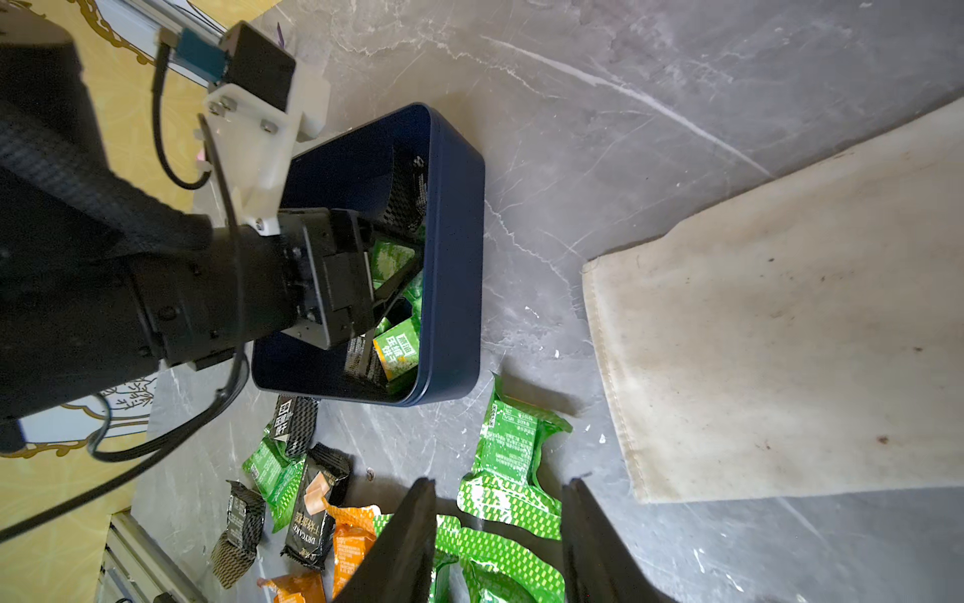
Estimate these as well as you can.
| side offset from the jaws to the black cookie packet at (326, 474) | 141mm to the left |
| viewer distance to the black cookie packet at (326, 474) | 288mm |
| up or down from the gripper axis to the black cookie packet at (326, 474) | down |
